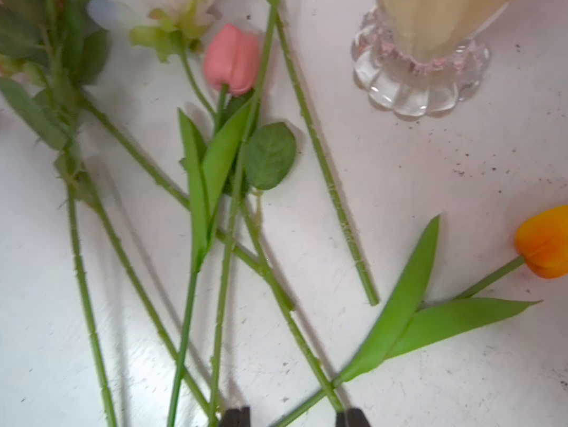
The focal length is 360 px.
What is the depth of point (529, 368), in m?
0.218
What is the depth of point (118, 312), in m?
0.258
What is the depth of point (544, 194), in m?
0.233
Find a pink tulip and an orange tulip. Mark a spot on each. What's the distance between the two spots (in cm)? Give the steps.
Pink tulip: at (231, 59), depth ≈ 24.3 cm
Orange tulip: at (559, 240), depth ≈ 20.3 cm
Difference across the image ≈ 22.6 cm
Depth difference = 24.3 − 20.3 = 4.0 cm
Total distance = √(difference across the image² + depth difference²) = √(22.6² + 4.0²) = 23.0 cm
